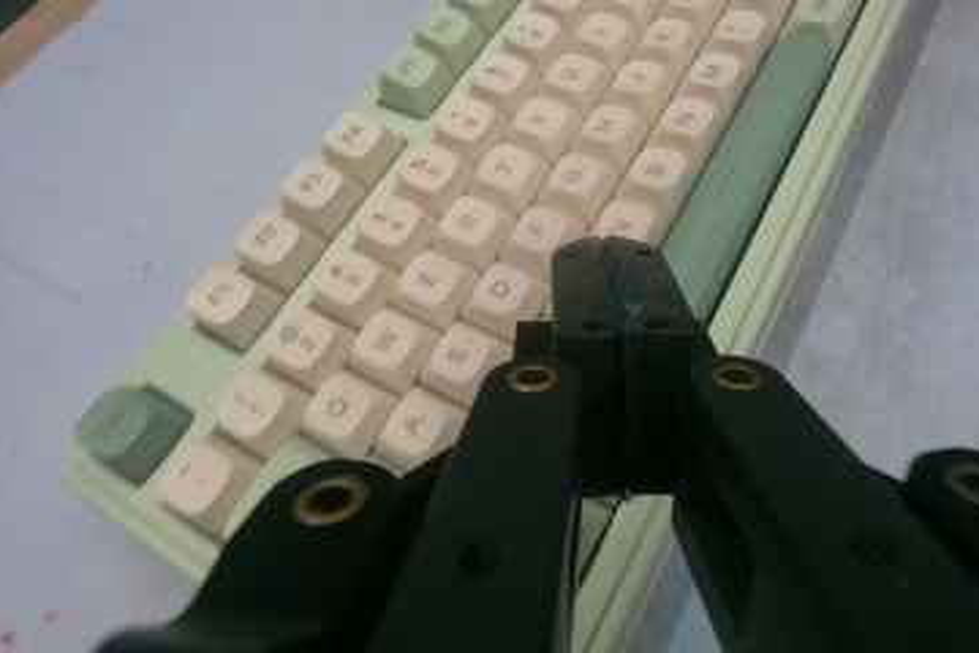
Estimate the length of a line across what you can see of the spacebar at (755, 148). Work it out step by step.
True size ≈ 1.6 cm
Endpoints: (728, 135), (784, 162)
Size in pixels = √((784 - 728)² + (162 - 135)²) = 62 px
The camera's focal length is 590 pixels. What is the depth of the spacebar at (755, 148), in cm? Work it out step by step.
Depth = focal length × true size / size in pixels = 590 × 1.6 / 62 = 15.2 cm
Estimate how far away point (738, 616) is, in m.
0.069
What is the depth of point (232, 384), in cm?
13.9
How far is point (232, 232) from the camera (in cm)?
21.4
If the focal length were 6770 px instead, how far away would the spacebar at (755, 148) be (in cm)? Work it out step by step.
Depth = focal length × true size / size in pixels = 6770 × 1.6 / 62 = 174.7 cm
